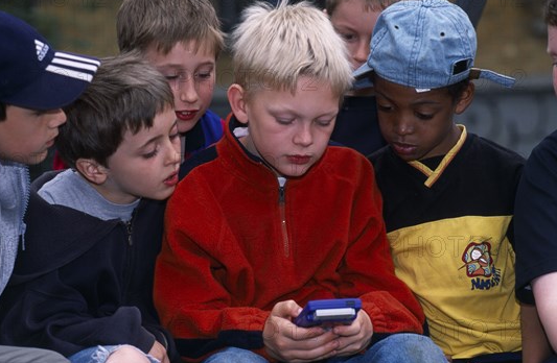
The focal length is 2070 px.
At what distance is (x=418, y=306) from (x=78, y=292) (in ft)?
3.35

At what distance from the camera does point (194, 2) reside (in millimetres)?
7252

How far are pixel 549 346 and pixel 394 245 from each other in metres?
0.67

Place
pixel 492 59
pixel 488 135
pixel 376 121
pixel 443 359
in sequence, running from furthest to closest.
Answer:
pixel 492 59 > pixel 488 135 > pixel 376 121 > pixel 443 359

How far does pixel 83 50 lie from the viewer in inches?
564

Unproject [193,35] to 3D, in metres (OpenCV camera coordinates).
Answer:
(-0.29, -0.49, 7.00)

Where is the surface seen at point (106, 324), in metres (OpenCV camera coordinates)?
(-0.47, 0.39, 5.62)

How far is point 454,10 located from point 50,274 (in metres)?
1.64

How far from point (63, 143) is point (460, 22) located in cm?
131

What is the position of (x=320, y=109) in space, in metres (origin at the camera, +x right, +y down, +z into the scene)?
(0.12, -0.21, 5.98)

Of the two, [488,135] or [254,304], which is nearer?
[254,304]

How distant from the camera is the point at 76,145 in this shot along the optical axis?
609 cm

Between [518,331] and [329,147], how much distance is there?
0.82 meters

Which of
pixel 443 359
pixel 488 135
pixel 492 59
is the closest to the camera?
pixel 443 359

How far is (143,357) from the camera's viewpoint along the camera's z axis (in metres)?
5.50

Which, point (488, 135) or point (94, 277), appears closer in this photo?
point (94, 277)

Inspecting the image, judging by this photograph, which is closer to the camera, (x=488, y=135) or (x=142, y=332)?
(x=142, y=332)

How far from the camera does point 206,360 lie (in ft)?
18.9

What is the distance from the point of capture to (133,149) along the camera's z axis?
6074 millimetres

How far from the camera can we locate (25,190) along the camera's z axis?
19.2 ft

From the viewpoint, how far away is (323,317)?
5.31m

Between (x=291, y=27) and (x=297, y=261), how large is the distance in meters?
0.71

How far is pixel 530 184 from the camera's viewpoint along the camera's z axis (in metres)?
5.96
